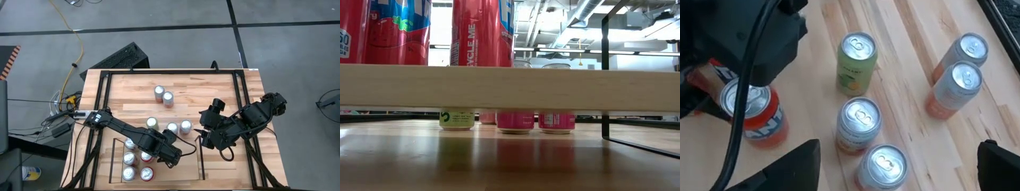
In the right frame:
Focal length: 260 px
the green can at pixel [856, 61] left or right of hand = Left.
